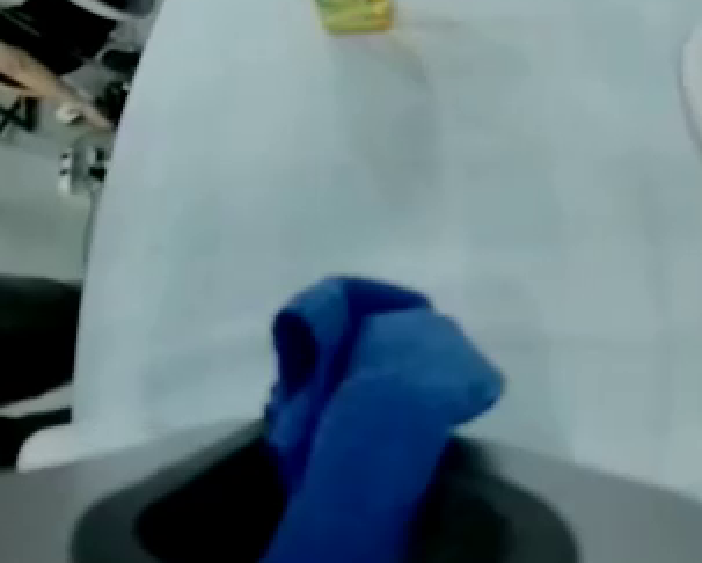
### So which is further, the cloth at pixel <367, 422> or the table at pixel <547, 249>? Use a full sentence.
Of the cloth at pixel <367, 422> and the table at pixel <547, 249>, the camera is farther from the table.

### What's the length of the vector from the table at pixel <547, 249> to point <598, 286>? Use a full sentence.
A straight line from the table at pixel <547, 249> to point <598, 286> would be 1.4 inches long.

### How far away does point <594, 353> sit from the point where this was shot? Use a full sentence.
From where the picture was taken, point <594, 353> is about 6.6 inches away.

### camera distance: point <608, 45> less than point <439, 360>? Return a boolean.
false

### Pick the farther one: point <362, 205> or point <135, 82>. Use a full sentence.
Of point <362, 205> and point <135, 82>, the one with the larger depth is point <135, 82>.

